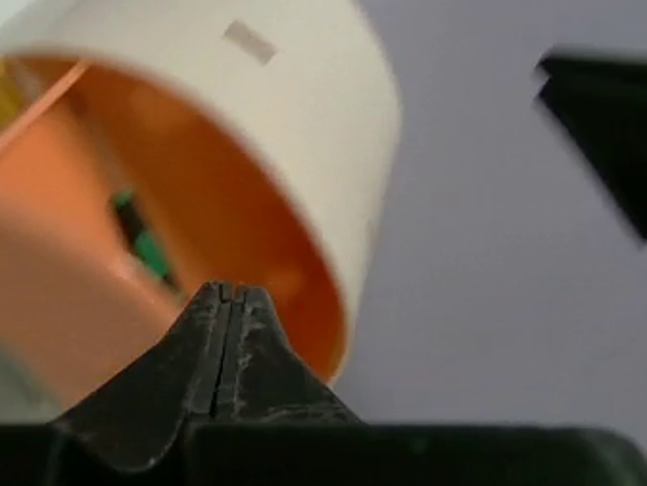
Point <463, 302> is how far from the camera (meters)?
0.712
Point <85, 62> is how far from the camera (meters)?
0.280
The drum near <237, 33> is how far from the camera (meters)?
0.314
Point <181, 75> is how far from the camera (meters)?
0.277
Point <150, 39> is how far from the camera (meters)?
0.289
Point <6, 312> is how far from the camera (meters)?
0.247
